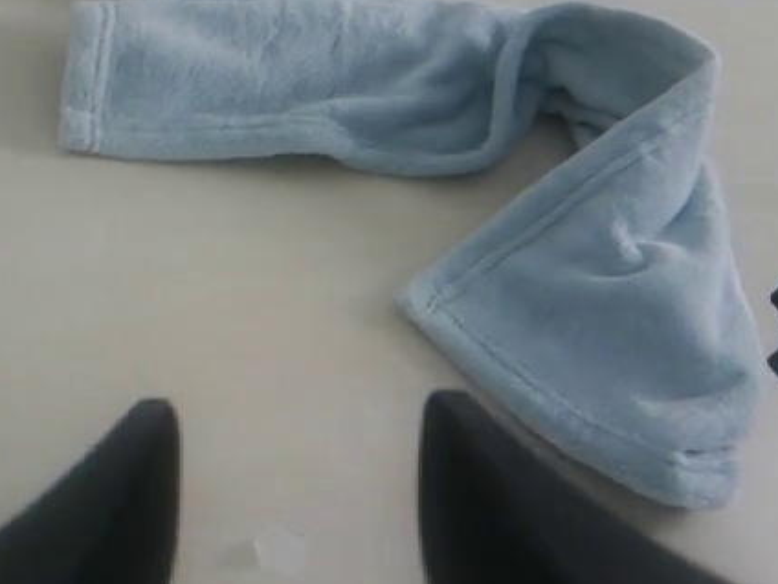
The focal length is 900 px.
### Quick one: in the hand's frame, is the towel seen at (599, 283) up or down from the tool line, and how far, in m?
The gripper should go 0.094 metres down.

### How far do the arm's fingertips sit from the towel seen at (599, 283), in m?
About 0.353 metres straight-line.

